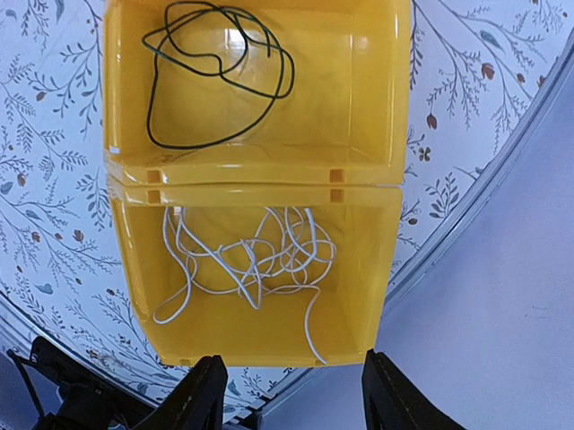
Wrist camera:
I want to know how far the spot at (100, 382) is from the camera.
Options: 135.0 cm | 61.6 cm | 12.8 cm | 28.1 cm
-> 28.1 cm
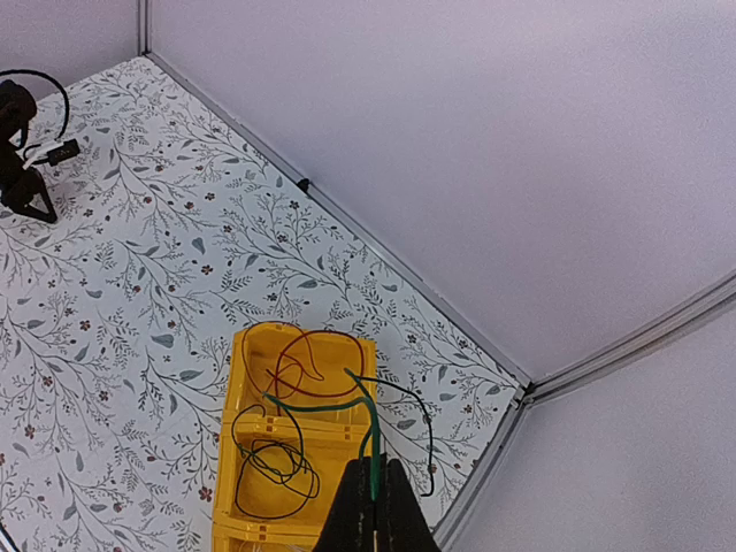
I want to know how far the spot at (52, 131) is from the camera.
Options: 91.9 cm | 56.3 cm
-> 56.3 cm
